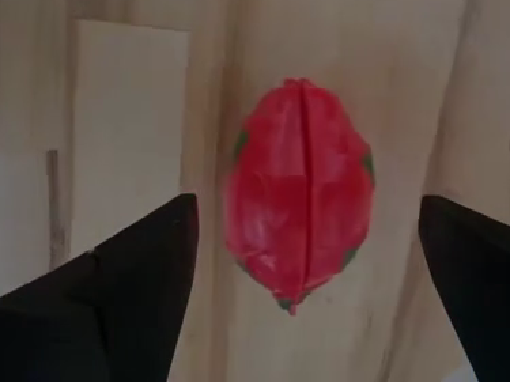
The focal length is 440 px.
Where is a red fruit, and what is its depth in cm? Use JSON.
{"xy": [301, 192], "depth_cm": 11.6}
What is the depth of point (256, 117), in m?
0.13
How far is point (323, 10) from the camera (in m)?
0.15
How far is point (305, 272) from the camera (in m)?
0.12
